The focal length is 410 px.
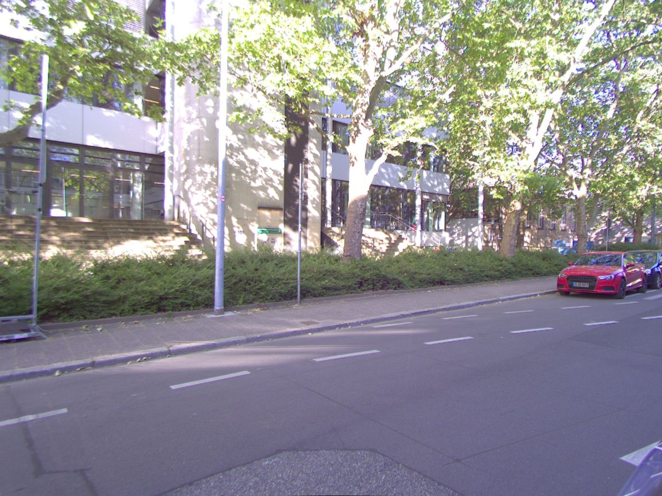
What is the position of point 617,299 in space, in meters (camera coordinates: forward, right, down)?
(11.63, 8.21, 1.43)

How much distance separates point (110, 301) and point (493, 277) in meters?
12.8

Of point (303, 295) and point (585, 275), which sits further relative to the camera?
point (585, 275)

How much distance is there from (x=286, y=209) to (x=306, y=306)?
1032 centimetres

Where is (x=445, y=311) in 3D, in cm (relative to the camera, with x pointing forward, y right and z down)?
(976, 274, 145)

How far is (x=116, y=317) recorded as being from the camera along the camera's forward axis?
24.0 ft

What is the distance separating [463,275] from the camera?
14121mm

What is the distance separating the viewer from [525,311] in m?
9.59

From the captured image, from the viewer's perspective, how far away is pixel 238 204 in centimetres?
1748

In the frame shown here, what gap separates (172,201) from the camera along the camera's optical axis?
1671cm

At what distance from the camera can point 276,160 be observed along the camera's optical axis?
61.0 ft

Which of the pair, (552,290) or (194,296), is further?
(552,290)

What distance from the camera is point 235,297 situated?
9.09 m

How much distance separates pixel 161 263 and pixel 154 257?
1.24 ft

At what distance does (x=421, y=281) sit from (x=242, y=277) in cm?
591

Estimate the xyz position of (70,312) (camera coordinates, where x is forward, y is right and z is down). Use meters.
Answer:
(7.05, -4.41, 1.05)

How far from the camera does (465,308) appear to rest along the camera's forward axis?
398 inches

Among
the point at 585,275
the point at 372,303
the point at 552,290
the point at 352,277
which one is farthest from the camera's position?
the point at 552,290

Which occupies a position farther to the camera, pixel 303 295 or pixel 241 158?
pixel 241 158

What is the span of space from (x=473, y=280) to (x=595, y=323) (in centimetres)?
665

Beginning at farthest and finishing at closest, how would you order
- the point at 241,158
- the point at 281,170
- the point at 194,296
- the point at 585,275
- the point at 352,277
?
the point at 281,170 → the point at 241,158 → the point at 585,275 → the point at 352,277 → the point at 194,296

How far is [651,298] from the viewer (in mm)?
11804

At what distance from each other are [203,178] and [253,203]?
7.61 feet
